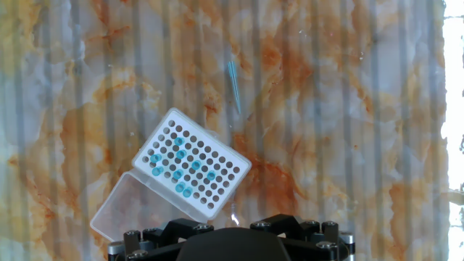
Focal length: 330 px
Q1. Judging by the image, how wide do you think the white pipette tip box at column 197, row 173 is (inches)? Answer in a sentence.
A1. The width of the white pipette tip box at column 197, row 173 is 4.6 inches.

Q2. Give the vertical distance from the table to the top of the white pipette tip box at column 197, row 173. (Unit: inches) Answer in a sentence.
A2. The top of the white pipette tip box at column 197, row 173 is 2.5 inches above the table.

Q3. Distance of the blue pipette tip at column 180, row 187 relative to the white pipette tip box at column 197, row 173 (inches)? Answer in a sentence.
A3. The distance of the white pipette tip box at column 197, row 173 from the blue pipette tip at column 180, row 187 is about 1.0 inches.

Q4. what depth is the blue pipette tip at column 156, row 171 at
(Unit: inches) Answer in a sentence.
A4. The distance from the camera to the blue pipette tip at column 156, row 171 comes out to 14.7 inches.

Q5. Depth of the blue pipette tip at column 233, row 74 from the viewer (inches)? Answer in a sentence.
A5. The estimated depth of the blue pipette tip at column 233, row 74 from the camera is 17.2 inches.

